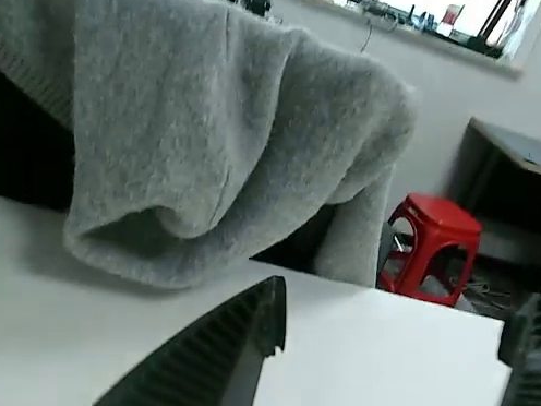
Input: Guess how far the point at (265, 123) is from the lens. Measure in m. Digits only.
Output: 0.353
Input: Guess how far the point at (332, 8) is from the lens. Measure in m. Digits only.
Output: 1.887
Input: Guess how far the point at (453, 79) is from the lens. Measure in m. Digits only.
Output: 1.958
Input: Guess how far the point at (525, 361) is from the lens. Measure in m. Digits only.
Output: 0.090
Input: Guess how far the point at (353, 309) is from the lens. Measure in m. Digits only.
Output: 0.485
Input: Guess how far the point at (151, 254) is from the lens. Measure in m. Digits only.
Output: 0.405
